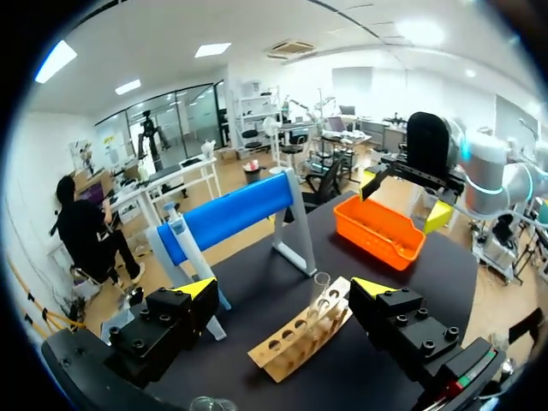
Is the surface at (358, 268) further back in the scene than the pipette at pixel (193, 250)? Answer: Yes
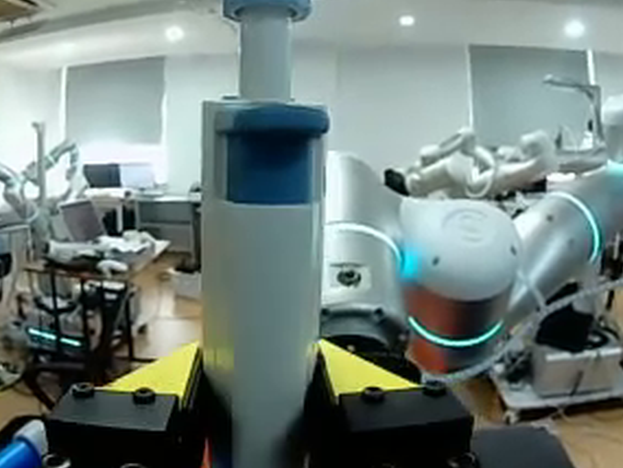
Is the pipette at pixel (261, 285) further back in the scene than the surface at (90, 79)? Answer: No
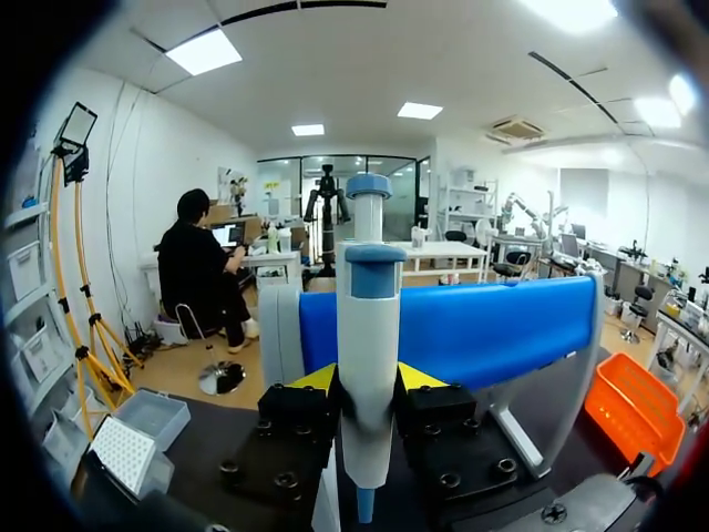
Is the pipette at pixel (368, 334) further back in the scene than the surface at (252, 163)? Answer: No
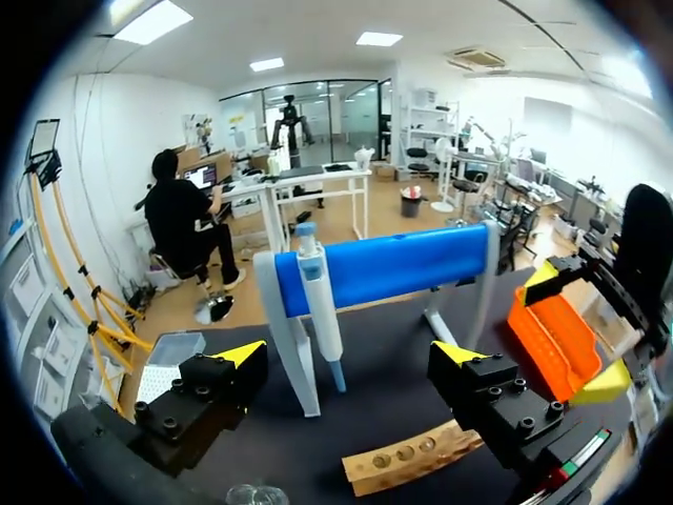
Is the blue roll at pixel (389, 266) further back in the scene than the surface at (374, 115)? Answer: No
